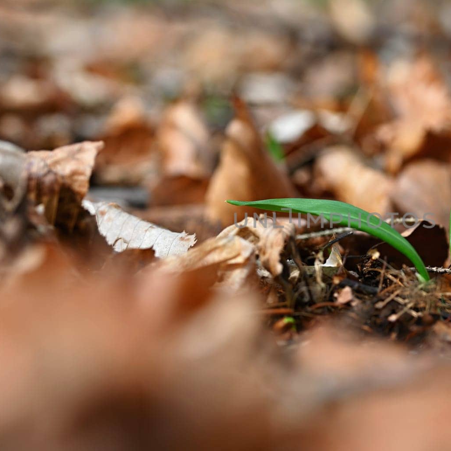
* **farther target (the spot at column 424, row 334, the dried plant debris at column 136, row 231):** The dried plant debris at column 136, row 231
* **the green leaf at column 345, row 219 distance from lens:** 0.24 meters
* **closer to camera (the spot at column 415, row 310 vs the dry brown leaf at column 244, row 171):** The spot at column 415, row 310
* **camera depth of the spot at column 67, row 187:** 0.27 meters
